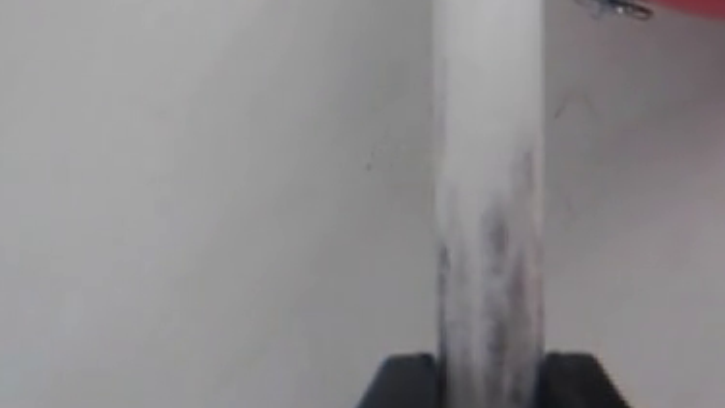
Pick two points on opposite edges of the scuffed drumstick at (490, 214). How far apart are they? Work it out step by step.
Actual span: about 1.2 cm
Edges: (436, 215), (542, 214)
Span in pixels = sqrt((542 - 436)^2 + (215 - 214)^2) = 106 px
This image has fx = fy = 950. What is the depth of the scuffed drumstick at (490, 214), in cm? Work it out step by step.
Depth = focal length * actual span / span in pixels = 950 * 1.2 / 106 = 10.8 cm
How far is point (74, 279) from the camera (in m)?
0.396
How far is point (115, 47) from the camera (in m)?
0.380
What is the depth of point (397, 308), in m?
0.314
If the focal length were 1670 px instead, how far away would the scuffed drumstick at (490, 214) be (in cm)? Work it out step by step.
Depth = focal length * actual span / span in pixels = 1670 * 1.2 / 106 = 18.9 cm
